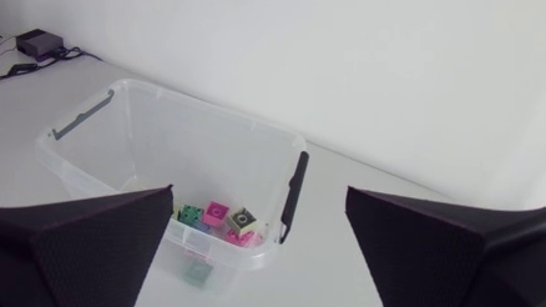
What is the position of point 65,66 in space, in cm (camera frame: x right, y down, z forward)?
(-65.5, -25.5, 68.8)

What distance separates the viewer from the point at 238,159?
386mm

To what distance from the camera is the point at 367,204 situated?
0.091 m

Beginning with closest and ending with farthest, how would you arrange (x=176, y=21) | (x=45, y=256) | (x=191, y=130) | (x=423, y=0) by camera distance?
(x=45, y=256) → (x=191, y=130) → (x=423, y=0) → (x=176, y=21)

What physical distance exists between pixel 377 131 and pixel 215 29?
0.429 metres

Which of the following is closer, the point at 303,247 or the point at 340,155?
the point at 303,247

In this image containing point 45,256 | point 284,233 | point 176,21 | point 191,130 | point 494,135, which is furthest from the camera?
point 176,21

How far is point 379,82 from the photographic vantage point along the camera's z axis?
1.740ft

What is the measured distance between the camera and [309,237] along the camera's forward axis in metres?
0.447

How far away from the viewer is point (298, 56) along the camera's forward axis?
1.843ft

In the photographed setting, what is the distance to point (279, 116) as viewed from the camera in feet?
2.158

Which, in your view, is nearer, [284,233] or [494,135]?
[284,233]

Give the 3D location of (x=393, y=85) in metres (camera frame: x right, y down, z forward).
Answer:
(0.243, -0.131, 0.523)

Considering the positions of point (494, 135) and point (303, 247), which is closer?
point (303, 247)

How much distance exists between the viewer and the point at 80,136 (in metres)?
0.304

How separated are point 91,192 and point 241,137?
0.660 ft

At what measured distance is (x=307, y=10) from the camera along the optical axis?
50.1 cm

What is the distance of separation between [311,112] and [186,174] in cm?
31.9

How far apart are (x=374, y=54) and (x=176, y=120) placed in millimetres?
385

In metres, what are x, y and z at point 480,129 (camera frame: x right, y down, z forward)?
(0.450, -0.038, 0.493)

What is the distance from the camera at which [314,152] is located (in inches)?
24.52

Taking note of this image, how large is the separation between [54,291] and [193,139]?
0.357 metres

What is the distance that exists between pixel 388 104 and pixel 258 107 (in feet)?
0.976
